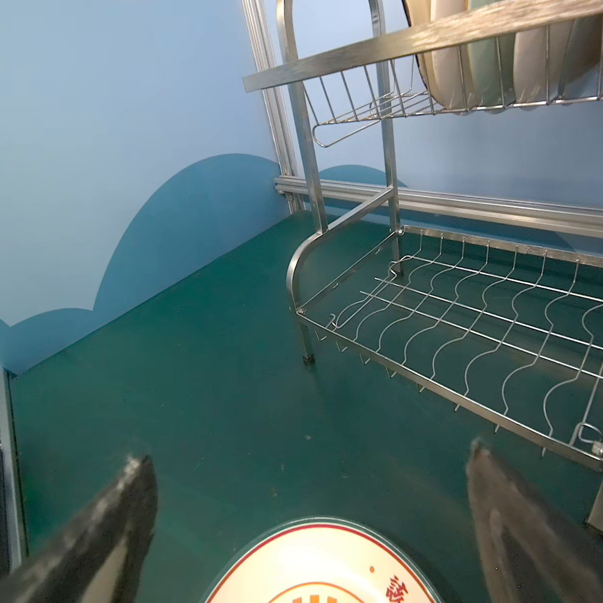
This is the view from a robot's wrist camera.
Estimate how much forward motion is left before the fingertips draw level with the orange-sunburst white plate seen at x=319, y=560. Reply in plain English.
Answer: Around 92 mm forward.
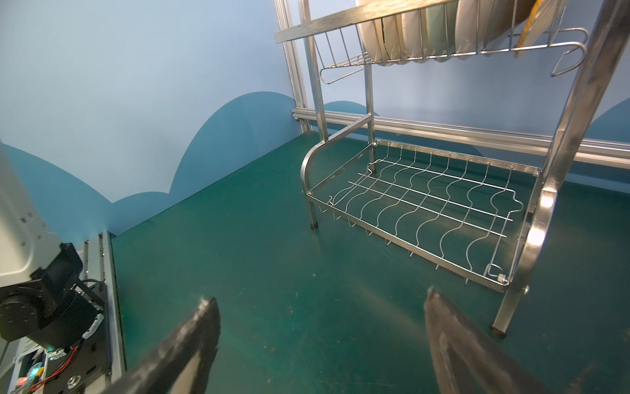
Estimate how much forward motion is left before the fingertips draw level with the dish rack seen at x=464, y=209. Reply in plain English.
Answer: Around 302 mm forward.
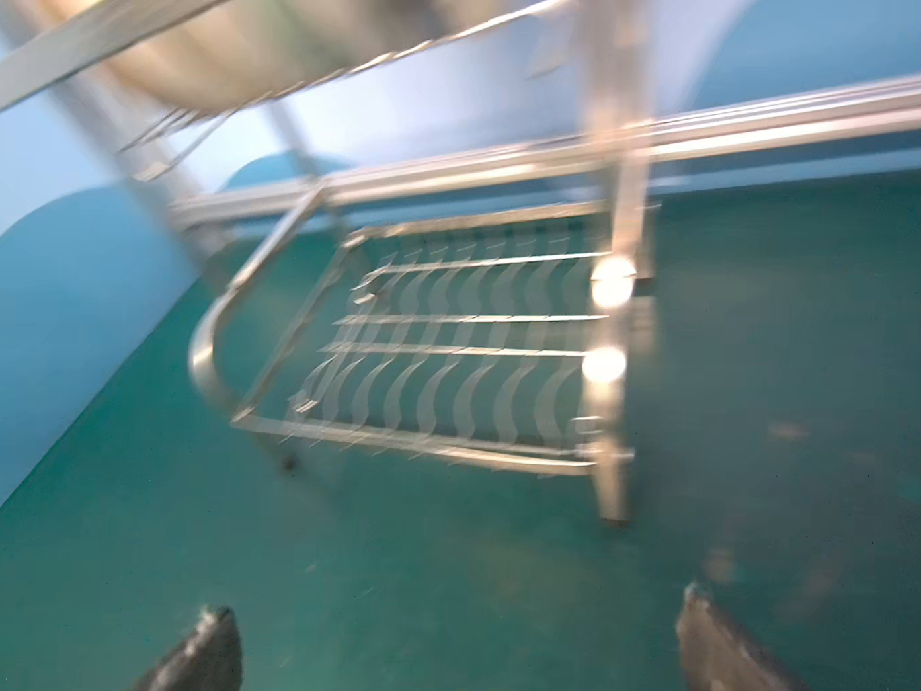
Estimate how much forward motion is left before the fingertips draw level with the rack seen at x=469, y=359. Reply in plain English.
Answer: Around 354 mm forward.
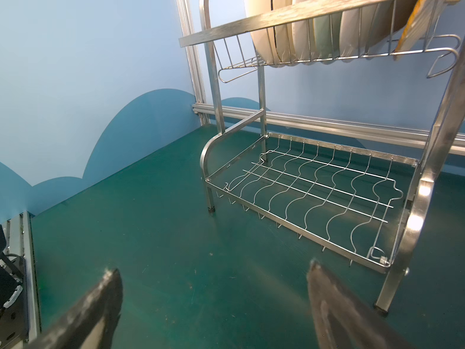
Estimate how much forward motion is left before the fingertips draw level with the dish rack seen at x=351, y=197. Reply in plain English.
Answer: Around 293 mm forward.
